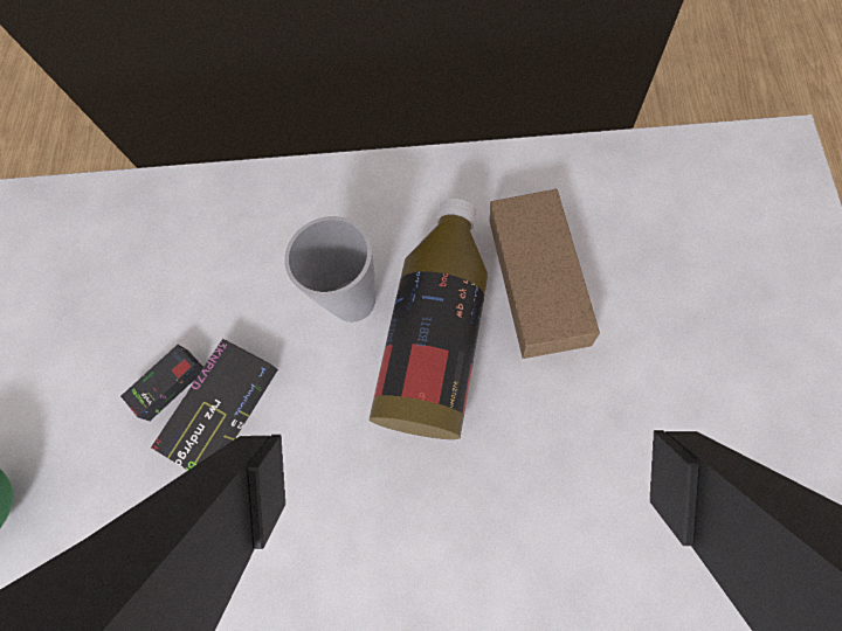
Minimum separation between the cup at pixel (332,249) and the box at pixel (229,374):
6 cm
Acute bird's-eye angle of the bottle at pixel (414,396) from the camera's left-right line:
79°
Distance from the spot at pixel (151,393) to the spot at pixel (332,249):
18 cm
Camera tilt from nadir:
21°
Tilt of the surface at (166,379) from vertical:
89°
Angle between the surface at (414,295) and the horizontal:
27°
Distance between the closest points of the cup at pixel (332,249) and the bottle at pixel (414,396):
2 cm
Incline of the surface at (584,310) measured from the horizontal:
0°
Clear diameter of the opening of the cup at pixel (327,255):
6 cm
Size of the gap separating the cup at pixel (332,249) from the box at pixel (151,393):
11 cm
